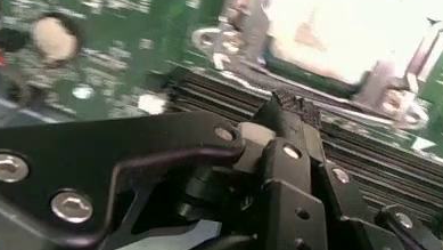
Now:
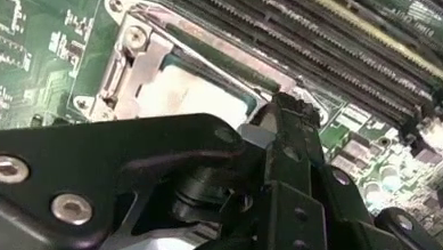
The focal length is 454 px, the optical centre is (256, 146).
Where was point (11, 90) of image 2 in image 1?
[130, 43]
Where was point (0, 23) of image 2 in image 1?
out of view
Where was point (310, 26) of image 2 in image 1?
out of view
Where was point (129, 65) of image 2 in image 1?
out of view
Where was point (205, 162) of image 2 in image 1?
on the gripper
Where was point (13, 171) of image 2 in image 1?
on the gripper
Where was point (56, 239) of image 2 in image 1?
on the gripper
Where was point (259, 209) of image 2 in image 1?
on the gripper
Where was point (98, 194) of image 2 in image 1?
on the gripper
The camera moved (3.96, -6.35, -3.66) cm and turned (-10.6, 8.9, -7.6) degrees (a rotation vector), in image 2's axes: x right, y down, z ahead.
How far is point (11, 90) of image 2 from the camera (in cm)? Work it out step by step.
In image 1: (130, 43)
Lens distortion: small
Corrected for the turn = (130, 43) rotated by (10.6, -8.9, 7.6) degrees = (61, -83)
Shift in y = -83 - 90 = -173 px
Pixels from centre = -83 - 146 = -229 px
Depth = (focal length × move down - pixels from centre × move ahead) / shift = (454 × (-6.35) - (-229) × (-3.66)) / (-173) = (-2882.9 - 838.14) / (-173) = -3721.04 / (-173) = 21.5 cm
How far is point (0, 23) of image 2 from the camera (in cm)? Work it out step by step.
In image 1: out of view, so can't triangulate
Estimated depth ≈ 19.2 cm
